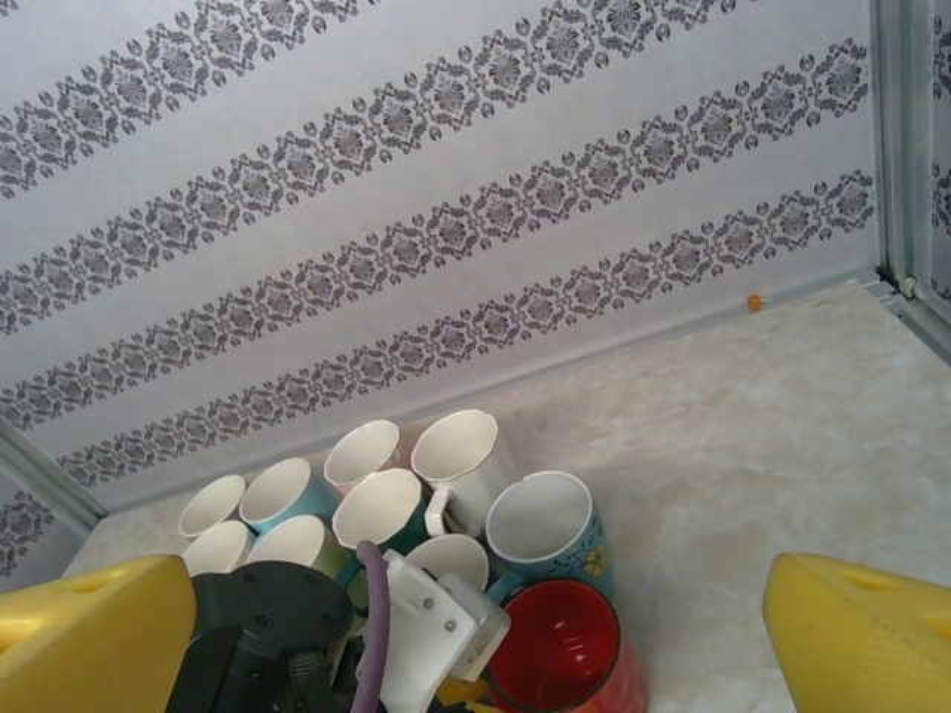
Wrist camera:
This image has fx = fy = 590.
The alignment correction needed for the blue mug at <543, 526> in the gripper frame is 2.1 inches to the right and 9.7 inches down.
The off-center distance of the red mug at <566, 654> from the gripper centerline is 2.6 inches to the right.
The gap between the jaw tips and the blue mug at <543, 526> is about 15.2 inches.
